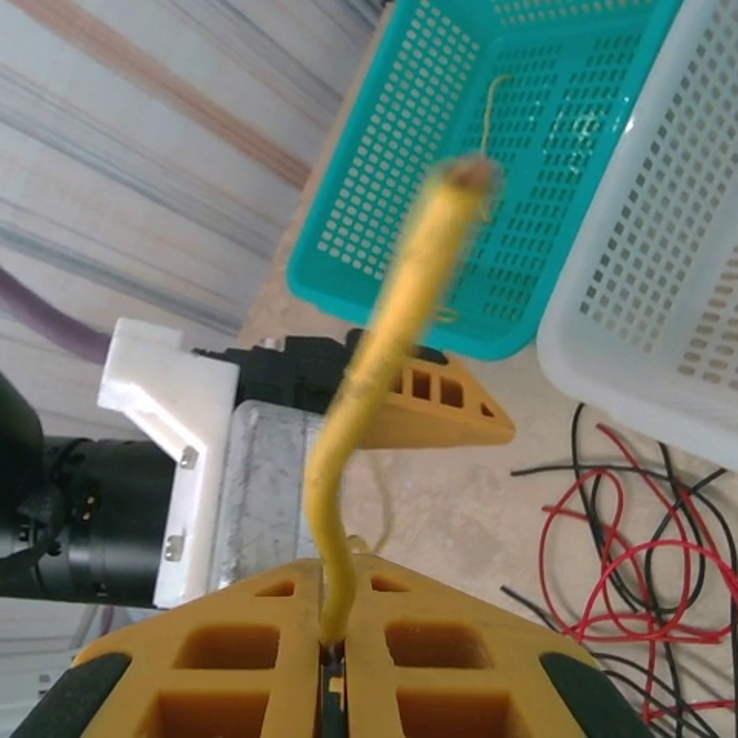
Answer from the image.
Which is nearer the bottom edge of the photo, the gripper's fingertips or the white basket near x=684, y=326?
the gripper's fingertips
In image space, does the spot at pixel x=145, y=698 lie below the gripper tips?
yes
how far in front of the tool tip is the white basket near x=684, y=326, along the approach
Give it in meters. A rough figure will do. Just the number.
0.30
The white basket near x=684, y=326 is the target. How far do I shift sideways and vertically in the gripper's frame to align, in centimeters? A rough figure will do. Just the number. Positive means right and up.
[+23, -8]
